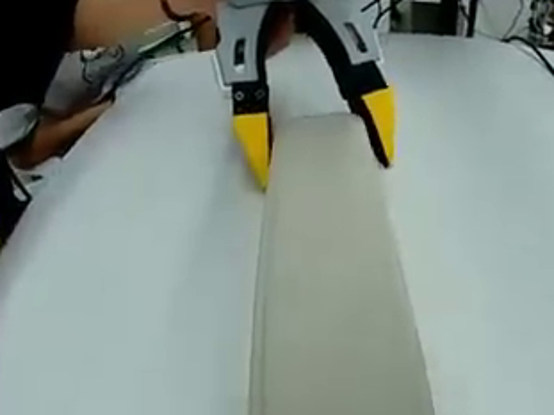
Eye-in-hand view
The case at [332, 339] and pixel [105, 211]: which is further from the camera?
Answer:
Pixel [105, 211] is further.
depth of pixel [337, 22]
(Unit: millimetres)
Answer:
The depth is 232 mm.
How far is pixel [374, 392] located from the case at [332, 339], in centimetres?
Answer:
I get 2.3 cm.
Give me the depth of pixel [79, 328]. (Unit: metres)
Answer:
0.172 m from the camera.
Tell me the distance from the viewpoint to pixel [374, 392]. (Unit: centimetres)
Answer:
Depth: 9.5 cm.
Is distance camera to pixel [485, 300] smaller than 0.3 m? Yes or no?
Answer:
yes
